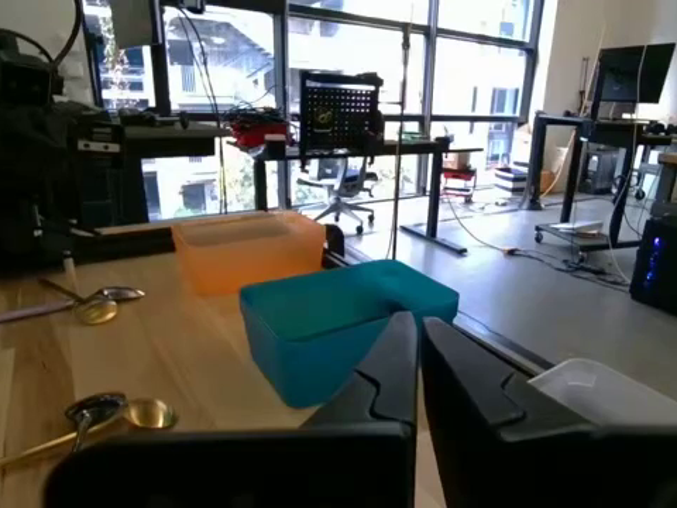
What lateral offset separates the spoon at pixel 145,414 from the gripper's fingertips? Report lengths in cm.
left by 19 cm
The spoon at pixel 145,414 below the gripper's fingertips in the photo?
yes
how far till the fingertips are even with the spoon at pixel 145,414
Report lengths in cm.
18 cm
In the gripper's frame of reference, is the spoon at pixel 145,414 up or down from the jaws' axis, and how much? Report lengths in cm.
down by 18 cm
